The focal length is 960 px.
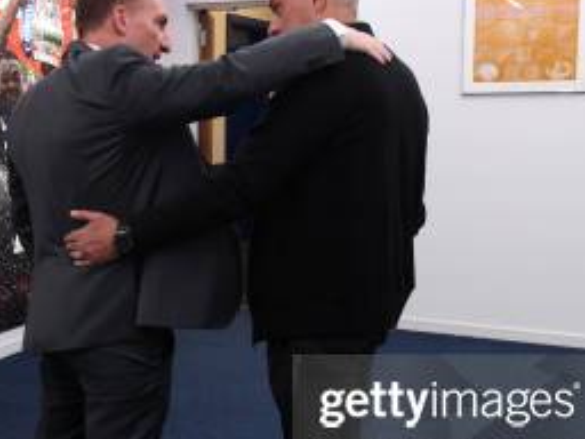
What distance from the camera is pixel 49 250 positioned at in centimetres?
197

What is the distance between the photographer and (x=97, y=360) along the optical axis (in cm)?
193

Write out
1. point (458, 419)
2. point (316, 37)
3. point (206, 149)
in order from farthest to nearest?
point (206, 149) → point (458, 419) → point (316, 37)

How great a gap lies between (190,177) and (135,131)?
0.15 m

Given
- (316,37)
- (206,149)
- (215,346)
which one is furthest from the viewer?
(206,149)

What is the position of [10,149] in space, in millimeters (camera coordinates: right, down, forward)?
(-627, -156, 2091)

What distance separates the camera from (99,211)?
6.34 feet

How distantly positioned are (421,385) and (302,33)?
3.19 m

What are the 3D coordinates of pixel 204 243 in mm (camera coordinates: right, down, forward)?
(-183, 50, 1989)

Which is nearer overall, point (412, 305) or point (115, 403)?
point (115, 403)

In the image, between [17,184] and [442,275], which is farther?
[442,275]

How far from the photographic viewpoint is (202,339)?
17.7ft

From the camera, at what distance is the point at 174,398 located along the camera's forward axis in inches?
169

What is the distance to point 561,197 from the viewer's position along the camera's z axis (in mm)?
5511

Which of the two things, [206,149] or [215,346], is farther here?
[206,149]

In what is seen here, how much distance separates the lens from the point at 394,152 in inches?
81.0

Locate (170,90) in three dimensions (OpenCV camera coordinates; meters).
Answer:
(-0.24, -0.25, 1.85)

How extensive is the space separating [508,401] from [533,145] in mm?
1618

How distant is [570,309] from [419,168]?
141 inches

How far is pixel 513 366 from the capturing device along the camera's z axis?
16.9ft

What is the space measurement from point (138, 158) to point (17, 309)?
129 inches

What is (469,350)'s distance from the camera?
5.39 meters

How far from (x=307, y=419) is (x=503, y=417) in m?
2.46
